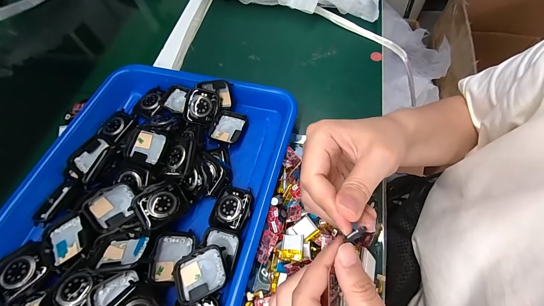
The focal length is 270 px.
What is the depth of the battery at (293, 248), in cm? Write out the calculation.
Opposite edges: (291, 234), (291, 261)
Physical size ≈ 2.3 cm
Size in pixels = 261 - 234 = 27 px
Depth = focal length × physical size / size in pixels = 270 × 2.3 / 27 = 23.0 cm
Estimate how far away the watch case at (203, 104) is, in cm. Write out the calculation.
Opposite edges: (205, 89), (197, 124)
Physical size ≈ 4.1 cm
Size in pixels = √((205 - 197)² + (124 - 89)²) = 36 px
Depth = focal length × physical size / size in pixels = 270 × 4.1 / 36 = 30.8 cm
